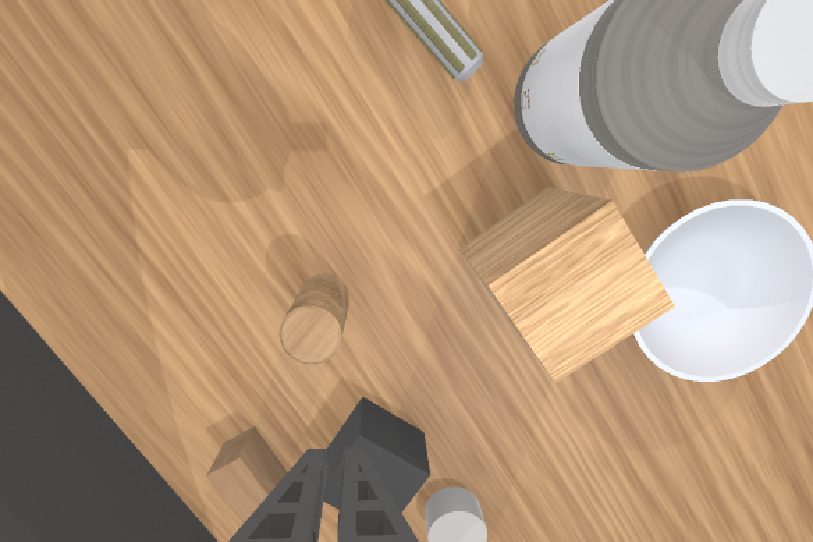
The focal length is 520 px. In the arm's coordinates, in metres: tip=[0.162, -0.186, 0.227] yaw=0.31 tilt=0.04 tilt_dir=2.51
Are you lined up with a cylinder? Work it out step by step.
Cylinder: pixel (316, 321)
Spot straight below the gripper: (360, 293)
Gap right in the picture ≈ -0.017 m
Gap up in the picture ≈ 0.005 m (as if seen from straight overhead; perspective puts the point's pixel below the landing spot)
Picture right, in the arm's axes = (cos(yaw), sin(yaw)) = (cos(0.31), sin(0.31)) = (0.952, 0.305)
Picture up, in the arm's axes = (-sin(yaw), cos(yaw)) = (-0.305, 0.952)
Move = gap right × picture right + gap up × picture up = -0.017 × (0.952, 0.305) + 0.005 × (-0.305, 0.952) = (-0.018, 0.000) m
Goal = tip + move = (0.162, -0.186) + (-0.018, 0.000) = (0.144, -0.186) m
Distance to move = √((-0.018)² + 0.000²) = 0.018 m
Lined up (within 0.02 m)? 0.018 < 0.02, so yes
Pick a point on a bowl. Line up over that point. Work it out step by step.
Bowl: pixel (730, 290)
Spot straight below the gripper: (360, 293)
Gap right in the picture ≈ 0.216 m
Gap up in the picture ≈ 0.001 m
Picture right, in the arm's axes = (cos(yaw), sin(yaw)) = (cos(0.31), sin(0.31)) = (0.952, 0.305)
Picture up, in the arm's axes = (-sin(yaw), cos(yaw)) = (-0.305, 0.952)
Move = gap right × picture right + gap up × picture up = 0.216 × (0.952, 0.305) + 0.001 × (-0.305, 0.952) = (0.205, 0.067) m
Goal = tip + move = (0.162, -0.186) + (0.205, 0.067) = (0.367, -0.119) m
Distance to move = √(0.205² + 0.067²) = 0.216 m
Lined up already (within 0.02 m)? 0.216 ≥ 0.02, so no
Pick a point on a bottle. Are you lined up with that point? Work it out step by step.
Bottle: pixel (681, 68)
Spot straight below the gripper: (360, 293)
Gap right in the picture ≈ 0.099 m
Gap up in the picture ≈ 0.102 m
Picture right, in the arm's axes = (cos(yaw), sin(yaw)) = (cos(0.31), sin(0.31)) = (0.952, 0.305)
Picture up, in the arm's axes = (-sin(yaw), cos(yaw)) = (-0.305, 0.952)
Move = gap right × picture right + gap up × picture up = 0.099 × (0.952, 0.305) + 0.102 × (-0.305, 0.952) = (0.063, 0.127) m
Goal = tip + move = (0.162, -0.186) + (0.063, 0.127) = (0.225, -0.059) m
Distance to move = √(0.063² + 0.127²) = 0.142 m
Lined up (within 0.02 m)? 0.142 ≥ 0.02, so no
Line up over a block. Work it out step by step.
Block: pixel (384, 449)
Spot straight below the gripper: (360, 293)
Gap right in the picture ≈ 0.014 m
Gap up in the picture ≈ -0.076 m
Picture right, in the arm's axes = (cos(yaw), sin(yaw)) = (cos(0.31), sin(0.31)) = (0.952, 0.305)
Picture up, in the arm's axes = (-sin(yaw), cos(yaw)) = (-0.305, 0.952)
Move = gap right × picture right + gap up × picture up = 0.014 × (0.952, 0.305) + (-0.076) × (-0.305, 0.952) = (0.037, -0.068) m
Goal = tip + move = (0.162, -0.186) + (0.037, -0.068) = (0.199, -0.254) m
Distance to move = √(0.037² + (-0.068)²) = 0.077 m
Lined up already (within 0.02 m)? 0.077 ≥ 0.02, so no
